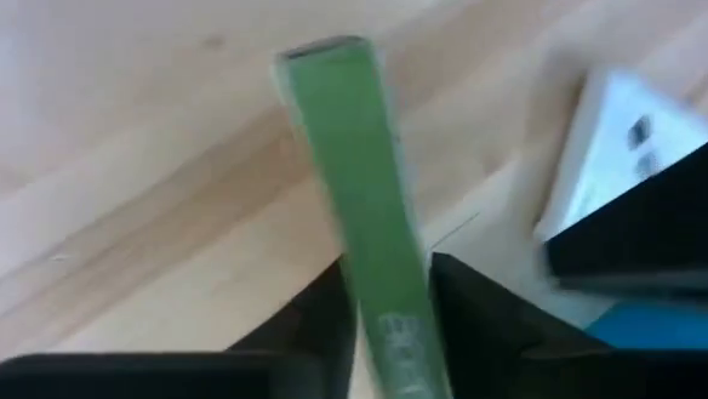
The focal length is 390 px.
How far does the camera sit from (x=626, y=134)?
194mm

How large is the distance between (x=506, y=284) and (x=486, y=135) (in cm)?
7.4

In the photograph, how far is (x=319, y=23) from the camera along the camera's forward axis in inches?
5.39

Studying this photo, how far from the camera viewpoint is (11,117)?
108mm

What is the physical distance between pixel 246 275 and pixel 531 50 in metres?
0.15

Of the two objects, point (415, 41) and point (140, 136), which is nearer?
point (140, 136)

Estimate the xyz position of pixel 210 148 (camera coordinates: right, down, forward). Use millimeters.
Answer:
(-46, -16, 129)

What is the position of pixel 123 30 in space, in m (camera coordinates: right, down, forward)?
(-0.066, -0.049, 0.115)

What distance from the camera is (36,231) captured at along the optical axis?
115 millimetres

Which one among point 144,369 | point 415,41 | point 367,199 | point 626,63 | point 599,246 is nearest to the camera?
point 144,369

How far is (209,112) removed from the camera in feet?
0.42

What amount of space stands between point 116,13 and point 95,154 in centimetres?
4.1

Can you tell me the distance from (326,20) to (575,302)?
194mm

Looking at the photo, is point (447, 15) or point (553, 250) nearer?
point (553, 250)

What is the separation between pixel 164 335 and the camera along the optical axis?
13.2 cm

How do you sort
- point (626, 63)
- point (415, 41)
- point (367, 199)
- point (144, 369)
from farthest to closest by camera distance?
1. point (626, 63)
2. point (415, 41)
3. point (367, 199)
4. point (144, 369)

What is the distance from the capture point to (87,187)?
4.64 inches

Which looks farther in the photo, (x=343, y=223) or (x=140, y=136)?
(x=140, y=136)

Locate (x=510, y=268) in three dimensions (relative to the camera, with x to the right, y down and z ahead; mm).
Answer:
(77, 34, 189)

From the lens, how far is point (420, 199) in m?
0.16

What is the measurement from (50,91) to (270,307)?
3.71 inches

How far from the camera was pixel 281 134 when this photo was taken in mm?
137

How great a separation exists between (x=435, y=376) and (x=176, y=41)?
11.9 centimetres
